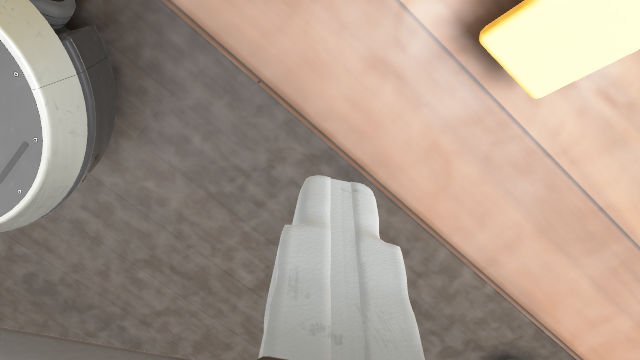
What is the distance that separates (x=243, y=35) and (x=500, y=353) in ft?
4.51

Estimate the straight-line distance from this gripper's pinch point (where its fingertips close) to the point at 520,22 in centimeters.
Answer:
13.9

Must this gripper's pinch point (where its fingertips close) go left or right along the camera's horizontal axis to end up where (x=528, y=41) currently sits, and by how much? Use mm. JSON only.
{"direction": "right", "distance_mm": 89}

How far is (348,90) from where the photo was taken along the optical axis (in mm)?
293

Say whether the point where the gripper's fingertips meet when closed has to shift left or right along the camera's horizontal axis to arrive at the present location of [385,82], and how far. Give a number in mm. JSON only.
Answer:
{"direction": "right", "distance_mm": 32}

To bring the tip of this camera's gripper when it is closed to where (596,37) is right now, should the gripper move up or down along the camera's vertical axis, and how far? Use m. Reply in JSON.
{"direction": "up", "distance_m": 0.068}

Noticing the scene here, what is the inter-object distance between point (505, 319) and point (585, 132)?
1191mm

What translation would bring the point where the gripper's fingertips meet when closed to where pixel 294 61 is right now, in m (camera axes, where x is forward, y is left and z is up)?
(0.134, 0.017, 0.072)

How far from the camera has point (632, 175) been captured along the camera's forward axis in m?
0.31

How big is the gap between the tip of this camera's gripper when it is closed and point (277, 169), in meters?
1.05

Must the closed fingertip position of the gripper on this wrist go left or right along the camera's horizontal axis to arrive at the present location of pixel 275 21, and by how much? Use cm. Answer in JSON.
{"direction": "left", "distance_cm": 2.7}

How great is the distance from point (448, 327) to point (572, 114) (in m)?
1.19

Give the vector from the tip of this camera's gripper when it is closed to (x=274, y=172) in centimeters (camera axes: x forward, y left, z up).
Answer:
(104.9, 10.6, 2.5)

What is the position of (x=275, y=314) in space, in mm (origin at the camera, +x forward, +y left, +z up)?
(92, 8, -23)

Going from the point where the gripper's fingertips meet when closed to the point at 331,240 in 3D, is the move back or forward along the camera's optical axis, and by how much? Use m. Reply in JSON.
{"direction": "back", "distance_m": 0.034}

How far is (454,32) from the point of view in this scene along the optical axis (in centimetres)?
27.8

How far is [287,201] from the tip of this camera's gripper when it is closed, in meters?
1.08

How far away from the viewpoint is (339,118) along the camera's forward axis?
11.81 inches

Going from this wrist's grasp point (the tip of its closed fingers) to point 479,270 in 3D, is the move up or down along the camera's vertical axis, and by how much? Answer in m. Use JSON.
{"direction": "down", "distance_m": 0.050}

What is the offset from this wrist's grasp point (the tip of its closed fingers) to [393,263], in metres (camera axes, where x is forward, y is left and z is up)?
(-0.038, -0.012, -0.009)
